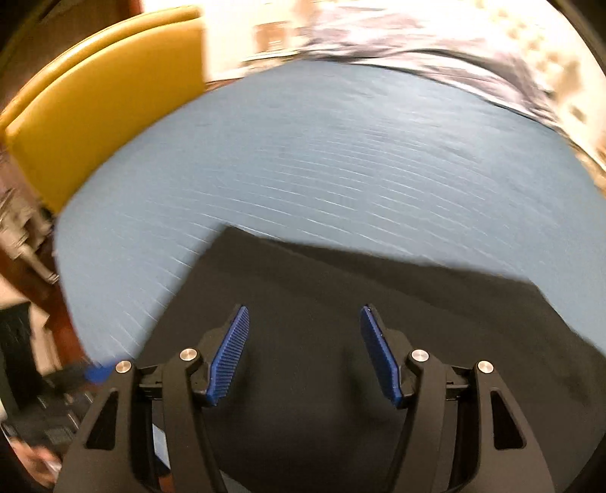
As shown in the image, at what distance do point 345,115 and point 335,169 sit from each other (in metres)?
0.205

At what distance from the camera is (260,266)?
8.63 inches

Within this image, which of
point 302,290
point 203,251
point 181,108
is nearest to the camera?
point 302,290

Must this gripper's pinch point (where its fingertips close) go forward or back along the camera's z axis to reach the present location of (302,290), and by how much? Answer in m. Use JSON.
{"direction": "forward", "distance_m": 0.069}

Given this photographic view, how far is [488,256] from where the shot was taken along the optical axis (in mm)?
202

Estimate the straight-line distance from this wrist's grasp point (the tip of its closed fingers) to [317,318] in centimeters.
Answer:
5.5

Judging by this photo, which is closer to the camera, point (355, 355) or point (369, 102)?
point (355, 355)

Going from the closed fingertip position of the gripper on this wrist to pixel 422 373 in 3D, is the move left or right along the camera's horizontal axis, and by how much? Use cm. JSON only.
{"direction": "right", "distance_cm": 3.9}

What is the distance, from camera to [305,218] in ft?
0.832

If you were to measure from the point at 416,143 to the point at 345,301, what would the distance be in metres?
0.316

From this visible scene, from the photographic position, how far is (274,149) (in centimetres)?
35.0

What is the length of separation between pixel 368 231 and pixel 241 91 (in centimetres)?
72.3

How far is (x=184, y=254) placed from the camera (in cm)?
24.1

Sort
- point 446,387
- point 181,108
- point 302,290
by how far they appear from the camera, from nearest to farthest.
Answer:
point 446,387 < point 302,290 < point 181,108

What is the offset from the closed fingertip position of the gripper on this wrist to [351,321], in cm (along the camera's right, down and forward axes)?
(3.5, 1.8, 4.6)

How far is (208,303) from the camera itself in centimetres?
19.9

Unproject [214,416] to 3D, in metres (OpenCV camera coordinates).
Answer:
(-0.069, 0.126, 0.136)

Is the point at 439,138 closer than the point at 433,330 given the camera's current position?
No

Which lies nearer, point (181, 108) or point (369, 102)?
point (369, 102)

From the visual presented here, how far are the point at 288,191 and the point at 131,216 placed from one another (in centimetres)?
26.2

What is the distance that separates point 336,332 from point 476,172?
0.338 m

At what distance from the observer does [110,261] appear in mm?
249

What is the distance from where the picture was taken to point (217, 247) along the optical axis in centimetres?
24.0

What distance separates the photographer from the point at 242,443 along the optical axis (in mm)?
123

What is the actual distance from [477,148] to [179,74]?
0.912 m

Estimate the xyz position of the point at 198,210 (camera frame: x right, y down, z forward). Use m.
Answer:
(-0.139, -0.054, 0.282)

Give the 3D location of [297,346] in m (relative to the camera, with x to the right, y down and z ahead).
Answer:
(-0.006, 0.073, 0.169)
